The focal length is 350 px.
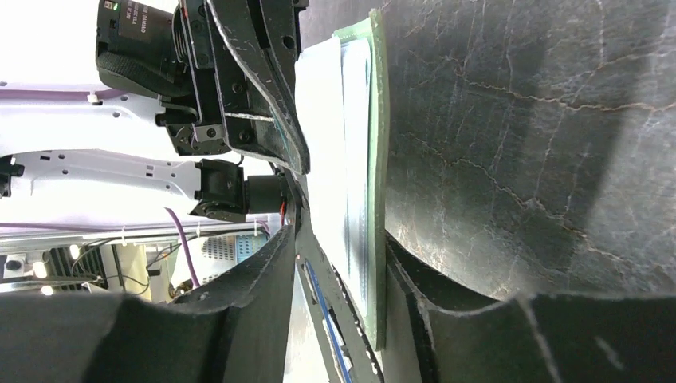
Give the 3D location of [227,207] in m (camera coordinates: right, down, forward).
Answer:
(-0.159, 0.022, 0.505)

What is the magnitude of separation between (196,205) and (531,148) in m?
0.454

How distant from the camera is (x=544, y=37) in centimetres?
10.3

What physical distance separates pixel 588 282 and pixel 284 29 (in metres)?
0.187

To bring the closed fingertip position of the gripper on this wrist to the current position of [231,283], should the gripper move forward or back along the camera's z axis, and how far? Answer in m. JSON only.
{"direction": "back", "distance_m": 0.065}

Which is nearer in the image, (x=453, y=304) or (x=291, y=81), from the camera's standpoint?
(x=453, y=304)

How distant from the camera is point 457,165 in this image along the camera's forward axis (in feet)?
0.476

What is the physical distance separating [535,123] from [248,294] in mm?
98

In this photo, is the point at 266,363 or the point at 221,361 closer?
the point at 221,361

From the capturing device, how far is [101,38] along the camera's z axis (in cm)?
23.6

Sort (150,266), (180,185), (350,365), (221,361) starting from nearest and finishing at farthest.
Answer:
(221,361) < (350,365) < (180,185) < (150,266)

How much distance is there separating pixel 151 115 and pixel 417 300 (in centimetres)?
31.8

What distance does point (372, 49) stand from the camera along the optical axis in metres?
0.087

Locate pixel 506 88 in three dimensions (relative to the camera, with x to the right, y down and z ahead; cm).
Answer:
(5.8, -3.6, 11.7)

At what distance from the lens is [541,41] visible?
10.4 cm

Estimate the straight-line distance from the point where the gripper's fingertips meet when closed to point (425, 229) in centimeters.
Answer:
5.2

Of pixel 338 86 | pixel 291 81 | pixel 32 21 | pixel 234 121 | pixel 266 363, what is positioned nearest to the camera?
pixel 266 363

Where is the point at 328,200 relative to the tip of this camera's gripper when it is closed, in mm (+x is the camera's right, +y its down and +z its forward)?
(-2, -13, 2)

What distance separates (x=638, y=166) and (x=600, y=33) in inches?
1.38

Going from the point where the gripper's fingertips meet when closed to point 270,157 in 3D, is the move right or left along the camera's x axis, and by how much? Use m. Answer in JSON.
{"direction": "left", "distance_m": 0.036}

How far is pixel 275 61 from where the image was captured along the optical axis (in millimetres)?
191

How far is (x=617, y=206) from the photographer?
8.5 centimetres

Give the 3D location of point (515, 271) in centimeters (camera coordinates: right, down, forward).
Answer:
(6.1, 2.7, 11.7)

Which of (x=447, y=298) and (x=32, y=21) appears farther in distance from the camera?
(x=32, y=21)

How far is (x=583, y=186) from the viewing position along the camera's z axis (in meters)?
0.093

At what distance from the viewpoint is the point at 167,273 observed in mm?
901

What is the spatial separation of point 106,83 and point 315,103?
8.46 inches
